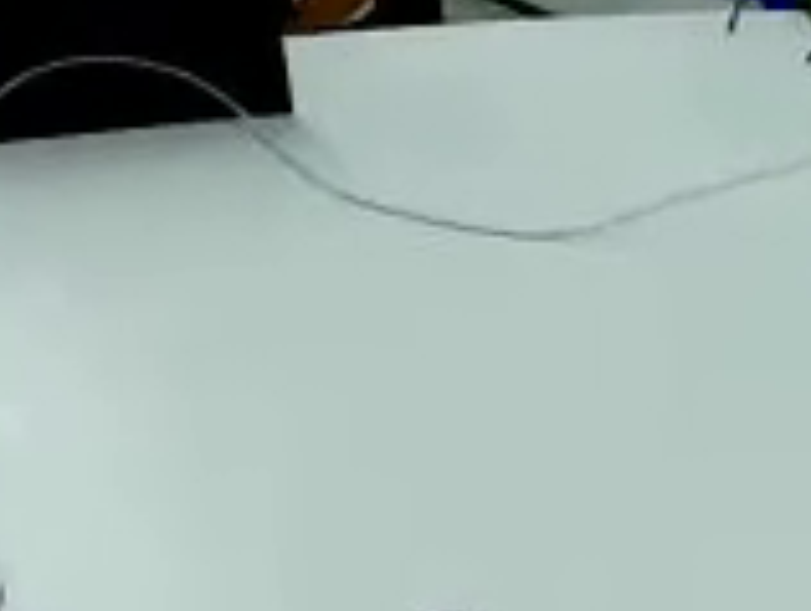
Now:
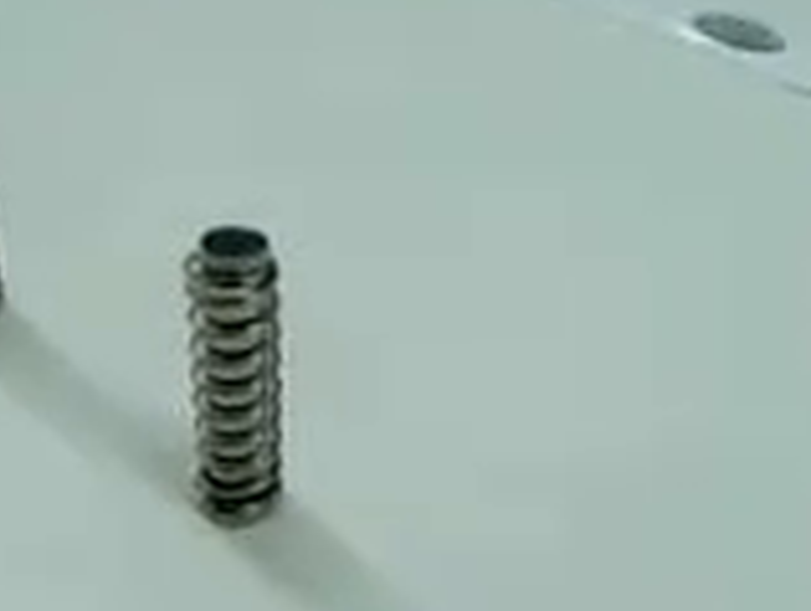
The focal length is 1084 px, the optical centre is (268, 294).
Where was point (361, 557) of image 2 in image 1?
out of view
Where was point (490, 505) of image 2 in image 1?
out of view
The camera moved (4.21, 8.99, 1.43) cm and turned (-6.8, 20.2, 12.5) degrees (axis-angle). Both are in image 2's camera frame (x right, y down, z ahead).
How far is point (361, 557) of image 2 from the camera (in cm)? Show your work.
In image 1: out of view, so can't triangulate
Depth ≈ 19.2 cm
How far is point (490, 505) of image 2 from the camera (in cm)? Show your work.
In image 1: out of view, so can't triangulate
Depth ≈ 20.2 cm
